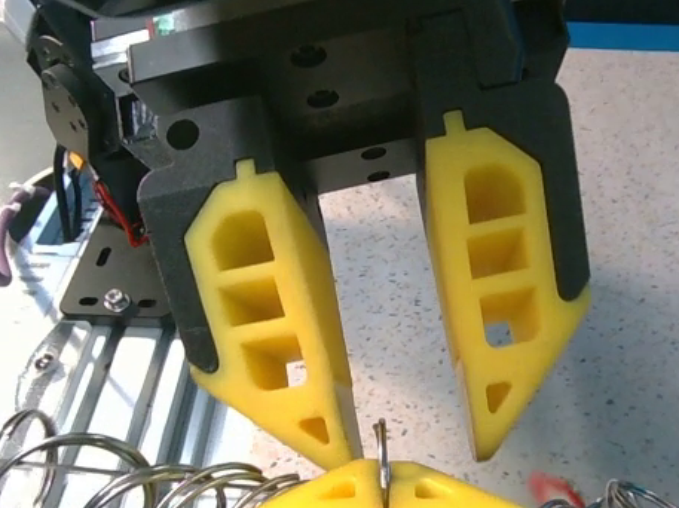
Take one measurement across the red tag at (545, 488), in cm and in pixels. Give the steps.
Actual size ~ 2.3 cm
Opposite edges: (527, 488), (575, 490)
Size in pixels = sqrt((575 - 527)**2 + (490 - 488)**2) = 48 px
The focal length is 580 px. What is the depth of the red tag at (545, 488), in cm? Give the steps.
Depth = focal length * actual size / size in pixels = 580 * 2.3 / 48 = 27.8 cm
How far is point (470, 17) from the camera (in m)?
0.106
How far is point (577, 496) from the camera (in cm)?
28.3
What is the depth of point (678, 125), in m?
0.484
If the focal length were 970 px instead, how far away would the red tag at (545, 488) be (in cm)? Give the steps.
Depth = focal length * actual size / size in pixels = 970 * 2.3 / 48 = 46.5 cm
